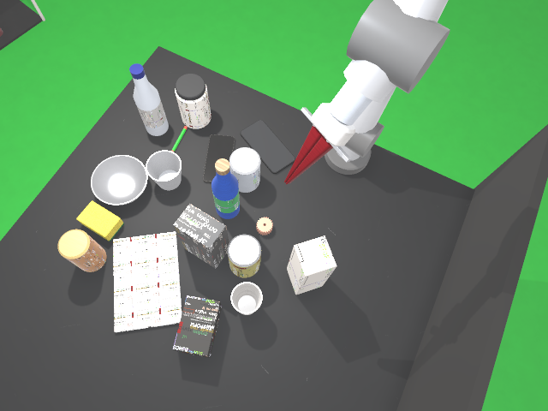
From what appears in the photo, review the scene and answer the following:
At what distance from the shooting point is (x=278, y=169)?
112.3 centimetres

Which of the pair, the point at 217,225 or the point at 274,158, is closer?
the point at 217,225

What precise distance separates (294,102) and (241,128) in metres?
0.937

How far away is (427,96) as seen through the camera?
209.9 centimetres

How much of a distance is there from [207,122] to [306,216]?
14.63 inches

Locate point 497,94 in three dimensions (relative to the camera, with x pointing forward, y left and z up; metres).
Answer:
(2.125, -1.108, 0.548)

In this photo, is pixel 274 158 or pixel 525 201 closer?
pixel 525 201

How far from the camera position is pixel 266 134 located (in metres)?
1.163

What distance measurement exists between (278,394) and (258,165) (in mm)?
510

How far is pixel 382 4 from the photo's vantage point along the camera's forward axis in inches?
21.25

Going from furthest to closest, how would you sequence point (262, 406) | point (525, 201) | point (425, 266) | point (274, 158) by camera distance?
1. point (274, 158)
2. point (425, 266)
3. point (262, 406)
4. point (525, 201)

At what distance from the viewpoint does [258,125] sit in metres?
1.172

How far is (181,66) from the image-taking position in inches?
49.03

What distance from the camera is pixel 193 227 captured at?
0.886 meters

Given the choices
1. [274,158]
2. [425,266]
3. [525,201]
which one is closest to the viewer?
[525,201]

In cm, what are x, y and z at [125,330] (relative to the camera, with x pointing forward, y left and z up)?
(95.8, 33.1, -28.0)

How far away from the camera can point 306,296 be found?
39.69 inches

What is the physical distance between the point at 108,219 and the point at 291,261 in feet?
1.465

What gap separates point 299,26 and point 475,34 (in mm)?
935

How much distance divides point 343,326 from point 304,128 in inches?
21.12

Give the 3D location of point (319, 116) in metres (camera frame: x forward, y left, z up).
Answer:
(0.645, -0.069, 0.133)

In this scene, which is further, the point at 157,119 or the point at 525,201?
the point at 157,119

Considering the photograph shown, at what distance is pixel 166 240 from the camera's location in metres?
1.034
